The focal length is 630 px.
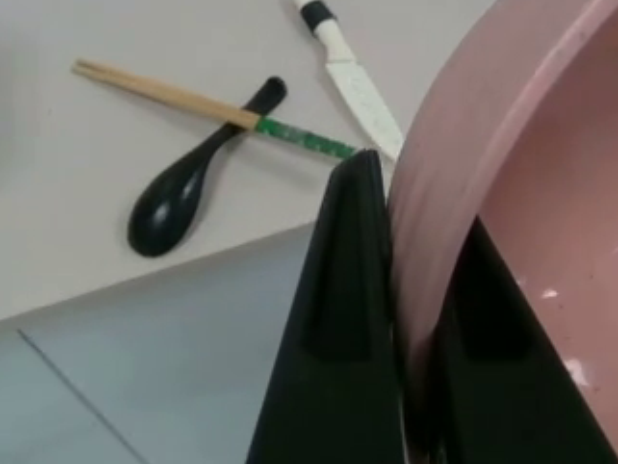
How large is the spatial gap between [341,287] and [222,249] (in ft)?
1.053

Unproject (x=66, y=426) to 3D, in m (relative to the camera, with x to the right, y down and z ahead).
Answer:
(-0.212, 0.171, 0.573)

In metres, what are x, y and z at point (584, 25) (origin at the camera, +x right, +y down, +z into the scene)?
(0.031, -0.023, 0.068)

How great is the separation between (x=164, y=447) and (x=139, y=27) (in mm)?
460

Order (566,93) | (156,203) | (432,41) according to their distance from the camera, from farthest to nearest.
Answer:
(432,41), (156,203), (566,93)

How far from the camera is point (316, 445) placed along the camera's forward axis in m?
0.069

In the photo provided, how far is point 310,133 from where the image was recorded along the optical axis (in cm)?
41.6

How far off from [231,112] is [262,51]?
9.1 cm

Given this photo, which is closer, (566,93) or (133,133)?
(566,93)

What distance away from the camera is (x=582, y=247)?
151mm

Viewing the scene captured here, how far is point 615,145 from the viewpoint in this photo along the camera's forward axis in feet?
0.463

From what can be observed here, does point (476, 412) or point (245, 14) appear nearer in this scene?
point (476, 412)

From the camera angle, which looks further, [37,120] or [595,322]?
[37,120]

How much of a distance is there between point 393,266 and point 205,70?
431mm

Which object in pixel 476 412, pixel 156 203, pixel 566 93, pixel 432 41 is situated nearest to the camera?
pixel 476 412

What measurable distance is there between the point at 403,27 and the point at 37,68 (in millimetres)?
291

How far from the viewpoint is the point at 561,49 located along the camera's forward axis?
0.069 meters

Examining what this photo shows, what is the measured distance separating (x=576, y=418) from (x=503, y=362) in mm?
11

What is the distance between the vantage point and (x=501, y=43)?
83 mm

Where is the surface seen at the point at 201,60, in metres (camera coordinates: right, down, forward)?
(-0.084, -0.134, 0.496)

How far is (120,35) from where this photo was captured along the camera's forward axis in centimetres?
51.2

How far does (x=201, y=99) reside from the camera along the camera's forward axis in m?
0.450

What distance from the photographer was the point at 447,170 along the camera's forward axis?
81mm
